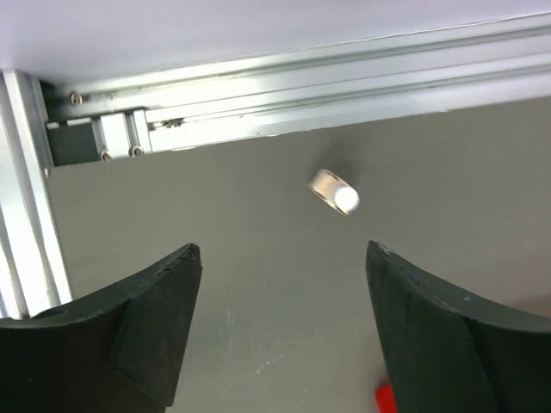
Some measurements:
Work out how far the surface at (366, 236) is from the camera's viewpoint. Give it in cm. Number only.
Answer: 29.7
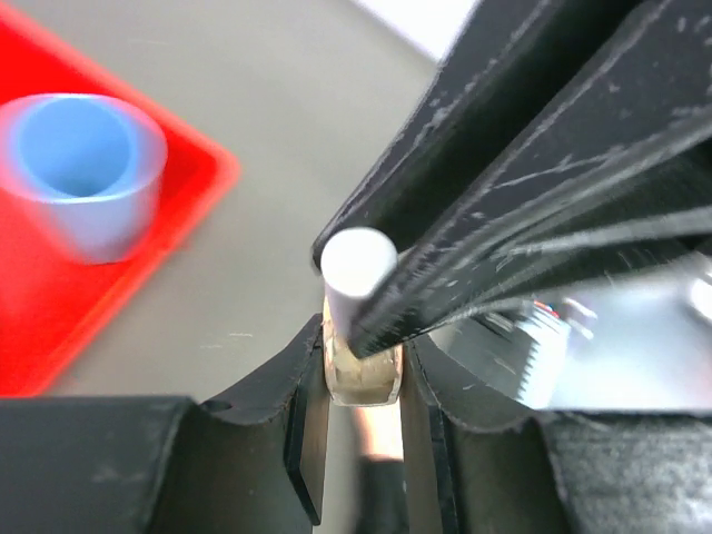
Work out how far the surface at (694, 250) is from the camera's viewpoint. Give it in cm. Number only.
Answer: 9.5
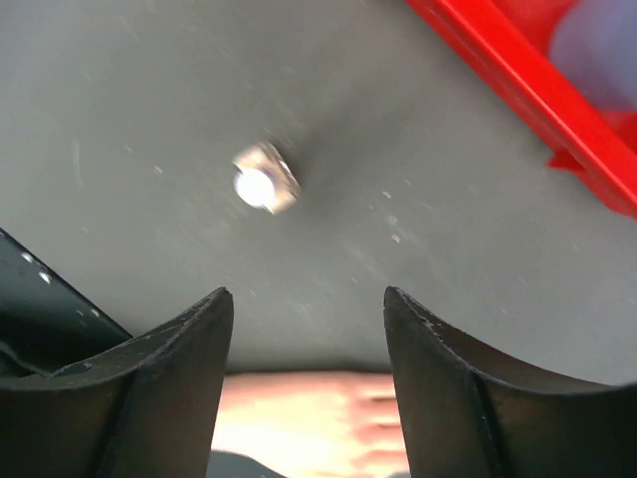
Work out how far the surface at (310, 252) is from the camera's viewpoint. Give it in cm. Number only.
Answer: 25.2
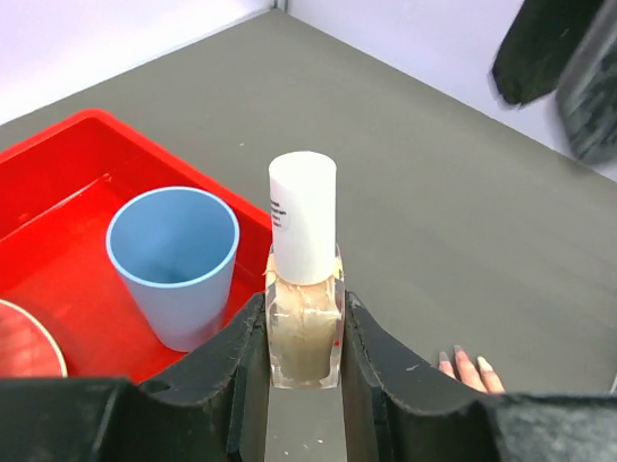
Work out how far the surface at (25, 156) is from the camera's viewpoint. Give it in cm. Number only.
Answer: 40.8
